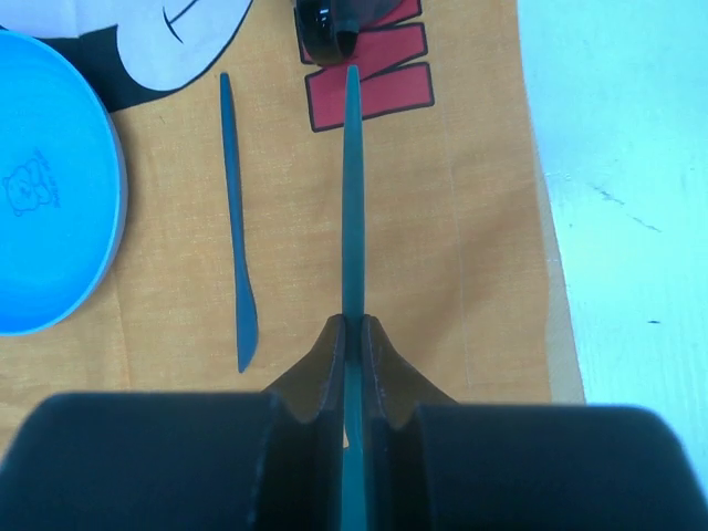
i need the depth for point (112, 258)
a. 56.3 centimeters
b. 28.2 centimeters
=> b. 28.2 centimeters
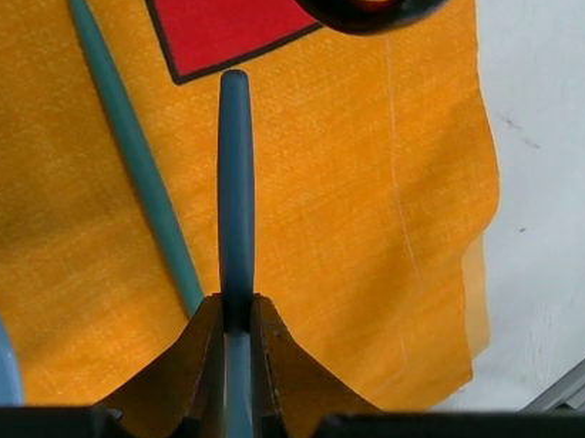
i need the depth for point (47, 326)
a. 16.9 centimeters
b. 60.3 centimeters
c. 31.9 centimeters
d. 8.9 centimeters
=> a. 16.9 centimeters
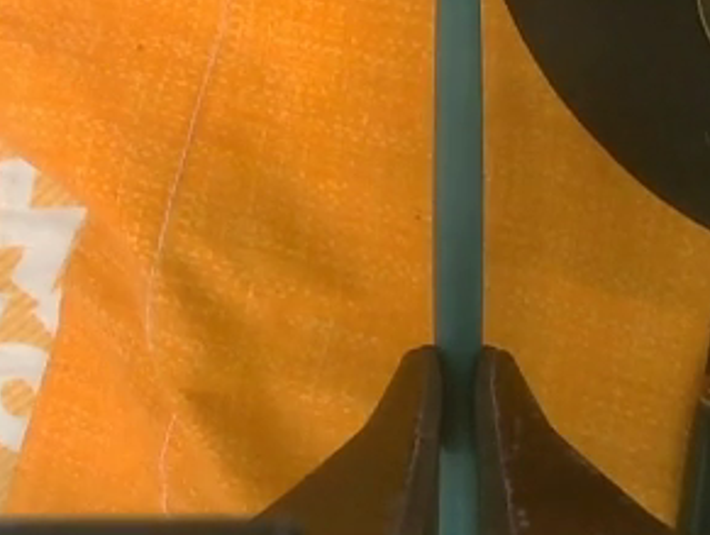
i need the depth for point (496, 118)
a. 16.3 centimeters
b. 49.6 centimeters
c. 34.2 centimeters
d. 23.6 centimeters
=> a. 16.3 centimeters
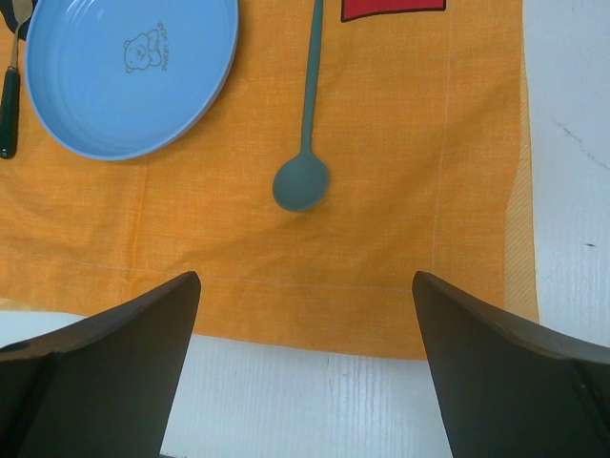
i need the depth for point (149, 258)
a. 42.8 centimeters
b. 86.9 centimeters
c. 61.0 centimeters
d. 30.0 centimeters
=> d. 30.0 centimeters
